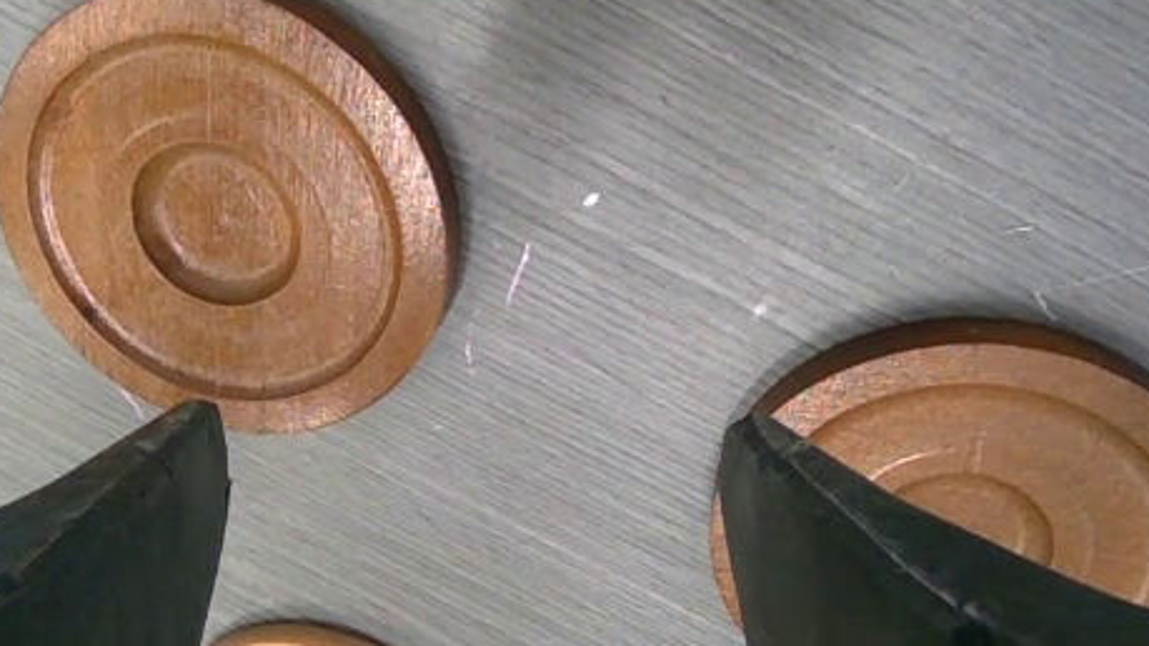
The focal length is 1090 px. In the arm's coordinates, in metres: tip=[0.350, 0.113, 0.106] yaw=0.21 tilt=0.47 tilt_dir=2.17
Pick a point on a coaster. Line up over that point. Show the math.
Coaster: at (221, 184)
Spot straight below the gripper: (561, 197)
Error right in the image ≈ -0.076 m
Error up in the image ≈ 0.000 m
Image right, in the arm's axes = (cos(yaw), sin(yaw)) = (cos(0.21), sin(0.21)) = (0.978, 0.208)
Image up, in the arm's axes = (-sin(yaw), cos(yaw)) = (-0.208, 0.978)
Move = error right × image right + error up × image up = -0.076 × (0.978, 0.208) + 0.000 × (-0.208, 0.978) = (-0.074, -0.016) m
Target = tip + move = (0.350, 0.113) + (-0.074, -0.016) = (0.276, 0.097) m
Distance to move = √((-0.074)² + (-0.016)²) = 0.076 m
Lined up before moving (within 0.02 m)? 0.076 ≥ 0.02, so no
